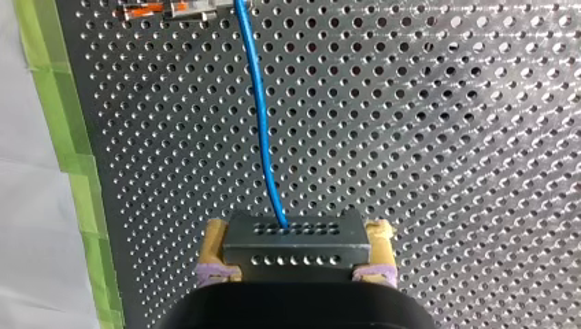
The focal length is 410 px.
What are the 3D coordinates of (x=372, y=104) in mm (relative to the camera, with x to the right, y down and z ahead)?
(73, -65, 379)

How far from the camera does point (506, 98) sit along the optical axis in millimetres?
353

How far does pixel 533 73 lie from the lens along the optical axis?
341mm

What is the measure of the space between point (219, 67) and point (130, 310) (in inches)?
14.44

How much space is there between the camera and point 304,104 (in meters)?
0.39

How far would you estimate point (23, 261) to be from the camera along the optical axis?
58.6cm

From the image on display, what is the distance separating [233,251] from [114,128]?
0.39 meters

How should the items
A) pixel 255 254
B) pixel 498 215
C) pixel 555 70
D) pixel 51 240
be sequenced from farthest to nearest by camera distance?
pixel 51 240, pixel 498 215, pixel 555 70, pixel 255 254

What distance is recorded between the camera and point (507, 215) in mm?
396

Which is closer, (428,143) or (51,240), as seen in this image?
(428,143)

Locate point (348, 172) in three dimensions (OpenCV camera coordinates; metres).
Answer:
(0.057, -0.004, 0.414)

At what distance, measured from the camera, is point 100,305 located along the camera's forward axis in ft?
1.89

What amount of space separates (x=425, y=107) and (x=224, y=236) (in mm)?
294

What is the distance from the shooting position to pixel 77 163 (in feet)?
1.58

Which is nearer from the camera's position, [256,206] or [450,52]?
[450,52]

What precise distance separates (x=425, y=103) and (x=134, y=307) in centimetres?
45.5

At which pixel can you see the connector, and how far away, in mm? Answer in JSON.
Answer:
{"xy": [295, 232], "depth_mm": 119}

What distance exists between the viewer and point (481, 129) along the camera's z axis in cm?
37.0
